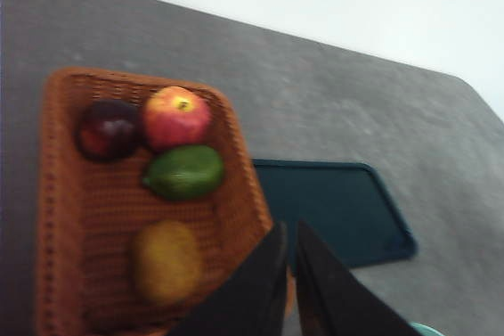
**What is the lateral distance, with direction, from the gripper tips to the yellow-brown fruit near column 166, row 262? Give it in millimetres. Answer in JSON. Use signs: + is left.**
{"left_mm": 102}

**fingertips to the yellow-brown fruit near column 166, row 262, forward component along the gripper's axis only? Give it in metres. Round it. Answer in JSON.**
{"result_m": 0.17}

